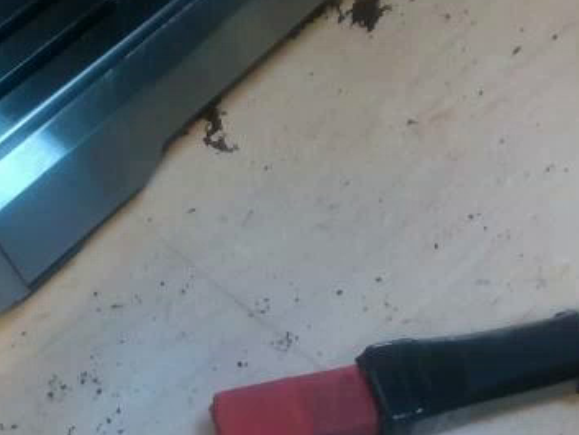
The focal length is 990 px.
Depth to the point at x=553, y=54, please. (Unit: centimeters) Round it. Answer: 39 cm
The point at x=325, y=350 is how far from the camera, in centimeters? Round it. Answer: 33 cm
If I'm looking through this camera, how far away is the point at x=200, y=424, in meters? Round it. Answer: 0.31 m
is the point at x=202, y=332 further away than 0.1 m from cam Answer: yes
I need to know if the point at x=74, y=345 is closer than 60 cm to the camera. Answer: yes
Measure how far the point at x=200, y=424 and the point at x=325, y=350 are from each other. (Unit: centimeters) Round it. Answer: 5 cm
